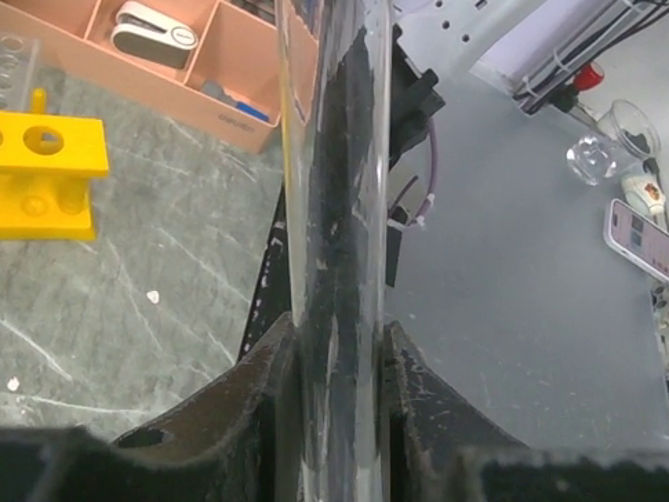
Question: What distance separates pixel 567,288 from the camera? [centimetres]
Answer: Approximately 67.2cm.

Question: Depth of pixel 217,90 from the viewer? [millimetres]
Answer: About 525mm from the camera.

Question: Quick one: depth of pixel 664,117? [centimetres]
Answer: It's about 103.9cm away.

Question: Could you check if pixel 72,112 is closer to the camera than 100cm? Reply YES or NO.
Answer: YES

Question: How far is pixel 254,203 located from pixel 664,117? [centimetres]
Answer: roughly 86.4cm

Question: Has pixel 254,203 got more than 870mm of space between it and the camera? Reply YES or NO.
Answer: NO

